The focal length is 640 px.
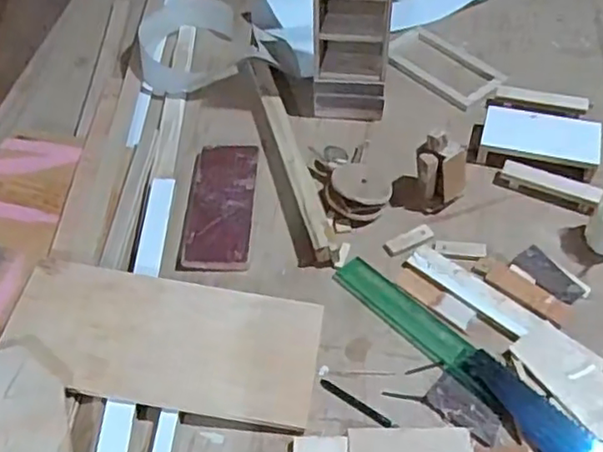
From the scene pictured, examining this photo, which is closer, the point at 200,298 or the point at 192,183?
the point at 200,298

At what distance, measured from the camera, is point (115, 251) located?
2.788 ft

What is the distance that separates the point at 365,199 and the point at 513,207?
22.0 cm

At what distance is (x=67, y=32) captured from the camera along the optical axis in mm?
1222

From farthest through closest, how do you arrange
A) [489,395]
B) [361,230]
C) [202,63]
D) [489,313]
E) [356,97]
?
[202,63] → [356,97] → [361,230] → [489,313] → [489,395]

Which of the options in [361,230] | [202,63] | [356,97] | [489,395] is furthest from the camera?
[202,63]

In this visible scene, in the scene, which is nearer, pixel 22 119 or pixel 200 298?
pixel 200 298

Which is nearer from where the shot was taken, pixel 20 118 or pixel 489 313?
pixel 489 313

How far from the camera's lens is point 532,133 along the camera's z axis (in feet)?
3.083

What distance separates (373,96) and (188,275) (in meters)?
0.404

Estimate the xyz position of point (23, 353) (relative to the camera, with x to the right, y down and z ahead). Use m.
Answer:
(-0.316, 0.145, 0.723)

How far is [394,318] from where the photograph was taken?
2.633ft

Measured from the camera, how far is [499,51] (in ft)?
3.724

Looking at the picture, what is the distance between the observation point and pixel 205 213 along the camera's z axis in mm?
901

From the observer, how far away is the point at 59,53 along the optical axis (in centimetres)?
117.4

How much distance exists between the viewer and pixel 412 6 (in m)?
1.225

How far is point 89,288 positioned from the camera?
0.793 meters

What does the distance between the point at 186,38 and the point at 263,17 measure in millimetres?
151

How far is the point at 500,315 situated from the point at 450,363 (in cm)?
9.5

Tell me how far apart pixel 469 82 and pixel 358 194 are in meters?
0.378

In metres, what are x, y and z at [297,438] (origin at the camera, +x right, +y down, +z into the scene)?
(-0.005, 0.234, 0.703)

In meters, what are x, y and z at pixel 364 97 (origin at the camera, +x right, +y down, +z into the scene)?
(0.100, -0.202, 1.002)

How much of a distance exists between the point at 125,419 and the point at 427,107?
68.8cm
